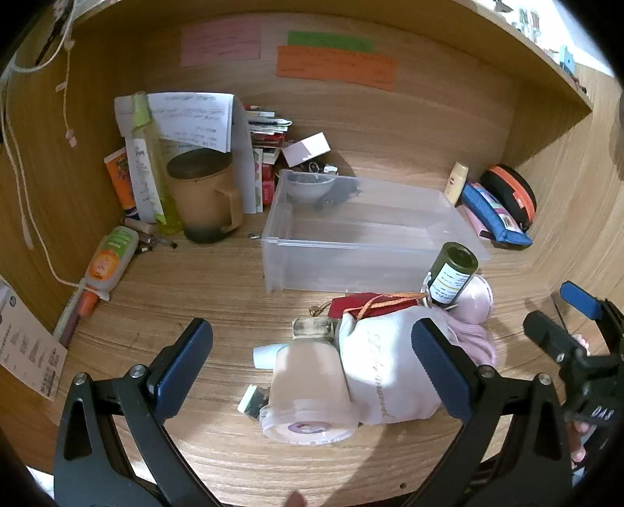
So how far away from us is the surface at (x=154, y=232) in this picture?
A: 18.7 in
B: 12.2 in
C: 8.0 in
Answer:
B: 12.2 in
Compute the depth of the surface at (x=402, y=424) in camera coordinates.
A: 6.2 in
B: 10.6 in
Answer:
A: 6.2 in
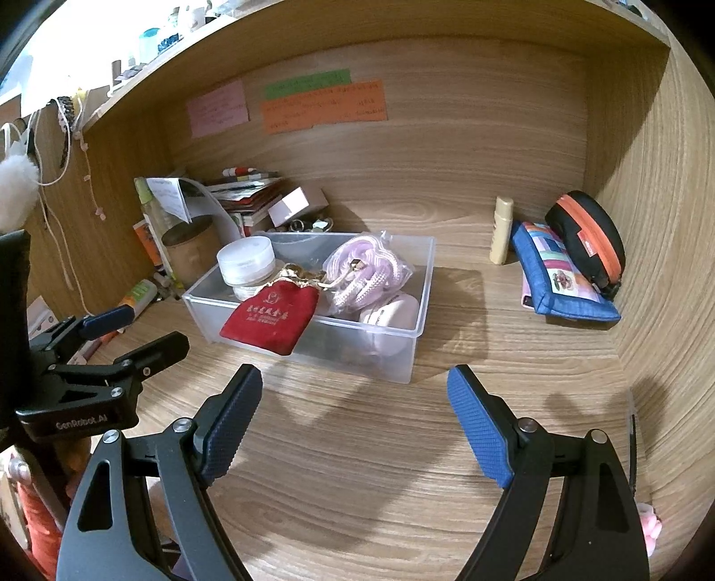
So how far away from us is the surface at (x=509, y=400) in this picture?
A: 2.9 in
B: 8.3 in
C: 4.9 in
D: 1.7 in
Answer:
B: 8.3 in
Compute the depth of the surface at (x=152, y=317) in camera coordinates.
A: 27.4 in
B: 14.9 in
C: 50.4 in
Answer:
B: 14.9 in
